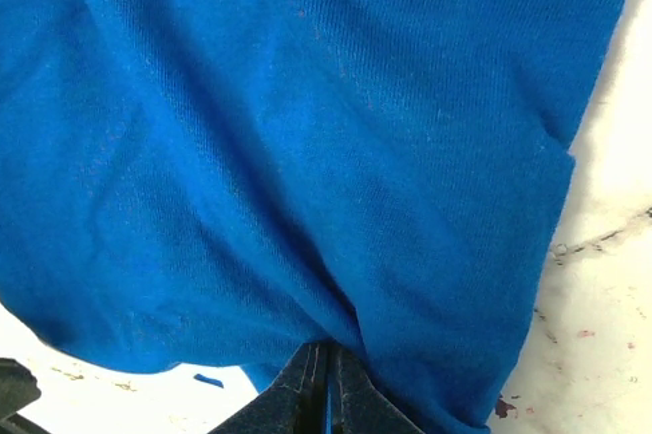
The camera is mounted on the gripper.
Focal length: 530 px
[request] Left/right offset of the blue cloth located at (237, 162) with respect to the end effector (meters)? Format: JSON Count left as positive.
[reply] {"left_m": 0.020}
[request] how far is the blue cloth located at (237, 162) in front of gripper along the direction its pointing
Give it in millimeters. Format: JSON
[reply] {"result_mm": 18}
